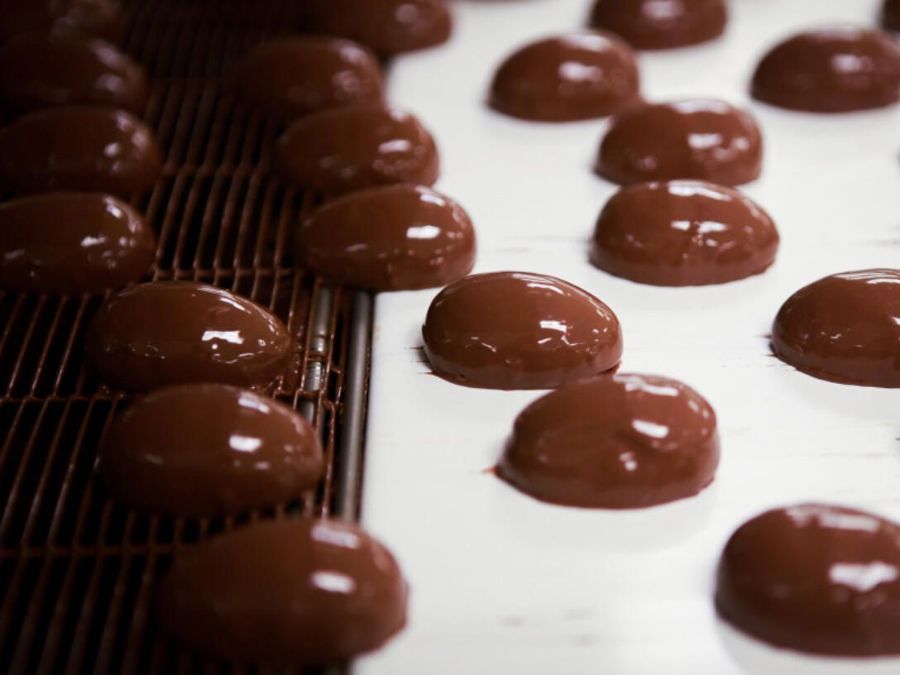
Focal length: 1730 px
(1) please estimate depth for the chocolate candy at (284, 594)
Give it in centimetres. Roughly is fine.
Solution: about 39 cm
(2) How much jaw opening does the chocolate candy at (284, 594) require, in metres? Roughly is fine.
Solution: about 0.03 m
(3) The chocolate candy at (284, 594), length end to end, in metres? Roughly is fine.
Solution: about 0.06 m
